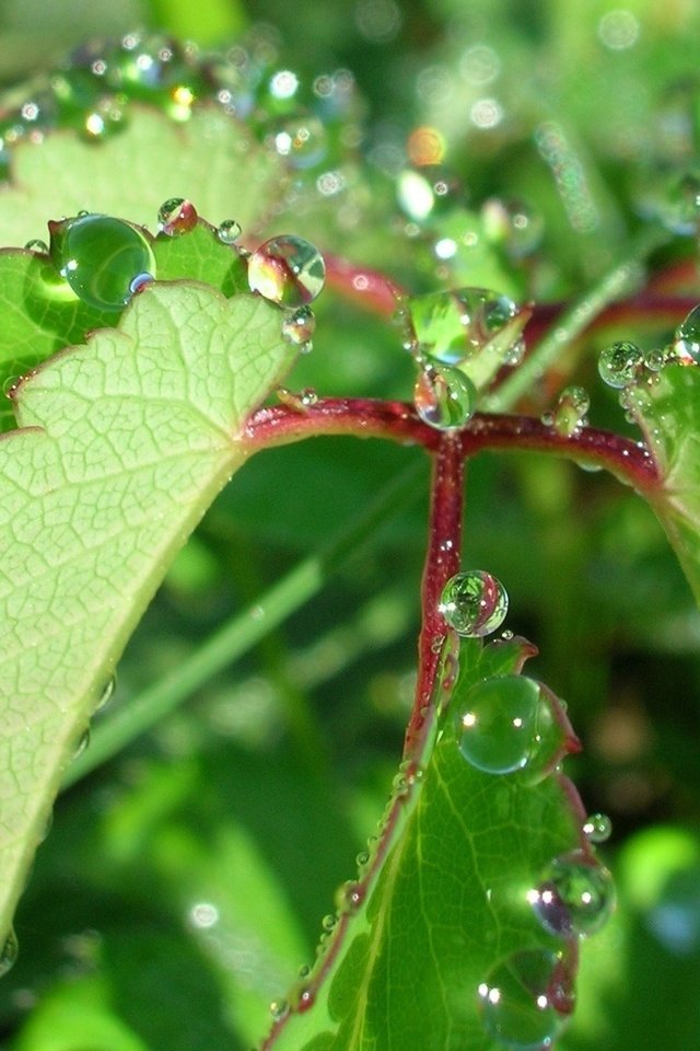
**The reddish stem branch near (464, 440): how wide?**
0.1 centimeters

**How long is the reddish stem branch near (464, 440) from one end to the other?
[A] 2.1 centimeters
[B] 9.5 centimeters
[C] 1.0 centimeters
[D] 4.5 centimeters**
[C]

